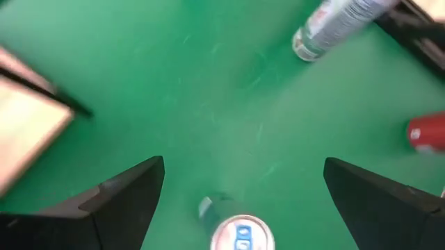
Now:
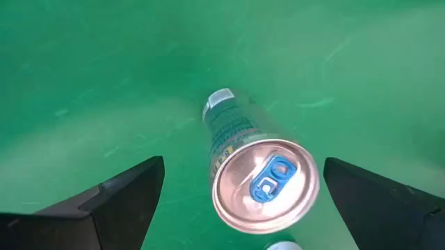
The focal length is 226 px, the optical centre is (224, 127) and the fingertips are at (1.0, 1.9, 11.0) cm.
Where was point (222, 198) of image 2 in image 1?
out of view
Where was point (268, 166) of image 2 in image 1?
[237, 233]
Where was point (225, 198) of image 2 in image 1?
out of view
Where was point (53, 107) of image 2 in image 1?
out of view
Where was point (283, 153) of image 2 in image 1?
[241, 224]
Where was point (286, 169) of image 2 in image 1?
[249, 232]
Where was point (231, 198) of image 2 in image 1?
out of view
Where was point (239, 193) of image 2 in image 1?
out of view
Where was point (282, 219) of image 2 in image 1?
out of view
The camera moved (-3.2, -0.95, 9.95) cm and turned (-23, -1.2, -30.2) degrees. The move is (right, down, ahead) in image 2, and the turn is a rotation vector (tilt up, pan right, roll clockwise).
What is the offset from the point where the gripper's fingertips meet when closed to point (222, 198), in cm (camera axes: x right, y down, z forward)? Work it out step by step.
Match in image 1: out of view, so can't triangulate
Estimated depth ~ 10.8 cm
Right of the camera = (x - centre x) * depth / focal length = (222 - 224) * 10.8 / 226 = -0.1 cm
Down from the camera = (y - centre y) * depth / focal length = (198 - 127) * 10.8 / 226 = 3.4 cm
Offset = (right, down, depth) - fingertips = (-0.1, 3.4, 10.8) - (1.0, 1.9, 11.0) = (-1.1, 1.5, -0.2) cm
Between the fingers? maybe
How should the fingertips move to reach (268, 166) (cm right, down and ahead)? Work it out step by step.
Match in image 1: (237, 233)
Lens distortion: small
Without the rotation = (237, 233) rotated by (23, 1.2, 30.2) degrees = (212, 133)
Shift in x = 212 - 268 = -56 px
Pixels from centre = 212 - 224 = -12 px
Depth = (focal length * move right - pixels from centre * move ahead) / shift = (226 * (-3.2) - (-12) * 9.95) / (-56) = (-723.2 - (-119.4)) / (-56) = -603.8 / (-56) = 10.8 cm
Right of the camera = (x - centre x) * depth / focal length = (268 - 224) * 10.8 / 226 = 2.1 cm
Down from the camera = (y - centre y) * depth / focal length = (166 - 127) * 10.8 / 226 = 1.9 cm
Offset = (right, down, depth) - fingertips = (2.1, 1.9, 10.8) - (1.0, 1.9, 11.0) = (1.1, 0.0, -0.2) cm
Between the fingers? yes
